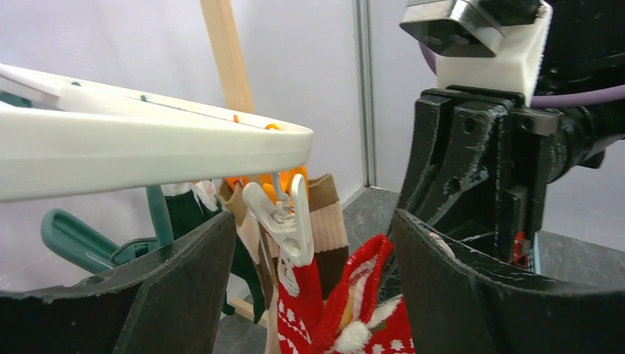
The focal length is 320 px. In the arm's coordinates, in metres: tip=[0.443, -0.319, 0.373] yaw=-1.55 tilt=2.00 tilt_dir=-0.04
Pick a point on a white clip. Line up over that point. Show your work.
White clip: pixel (283, 217)
Spot straight below the gripper: (328, 300)
Gap right in the image ~ -0.016 m
Gap up in the image ~ 0.010 m
Image right, in the arm's axes = (cos(yaw), sin(yaw)) = (cos(-1.55), sin(-1.55)) = (0.021, -1.000)
Image up, in the arm's axes = (-sin(yaw), cos(yaw)) = (1.000, 0.021)
Move = gap right * image right + gap up * image up = -0.016 * (0.021, -1.000) + 0.010 * (1.000, 0.021) = (0.010, 0.016) m
Target = tip + move = (0.443, -0.319) + (0.010, 0.016) = (0.453, -0.303) m
Length of the move = sqrt(0.010**2 + 0.016**2) = 0.019 m
Lined up already (within 0.02 m)? 0.019 < 0.02, so yes
